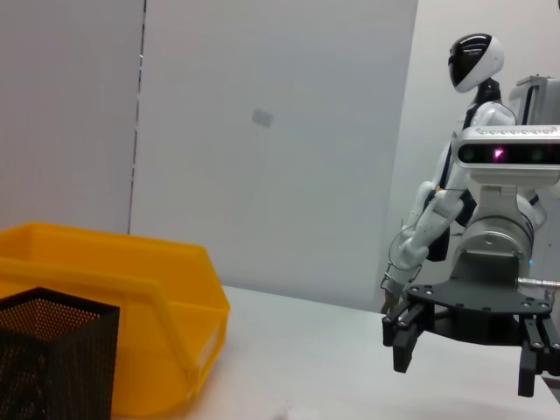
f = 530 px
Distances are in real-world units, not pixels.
Between point column 301, row 166 and point column 344, row 115, how far is it?
=> The Euclidean distance from point column 344, row 115 to point column 301, row 166 measures 10.1 cm.
Which is farther away in this picture, point column 344, row 115 or point column 376, row 369?
=> Of the pair point column 344, row 115 and point column 376, row 369, the one farther out is point column 344, row 115.
How far into the scene is point column 556, row 241, counting from the camera?
=> In this image, the depth of point column 556, row 241 is roughly 193.8 cm.
